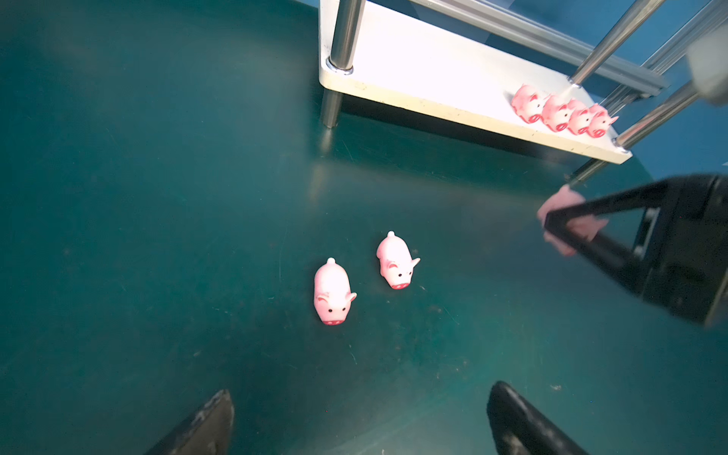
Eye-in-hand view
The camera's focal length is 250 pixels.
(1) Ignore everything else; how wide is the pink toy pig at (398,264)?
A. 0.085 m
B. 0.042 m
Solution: B
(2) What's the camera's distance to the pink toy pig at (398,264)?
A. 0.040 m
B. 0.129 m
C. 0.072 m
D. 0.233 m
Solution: D
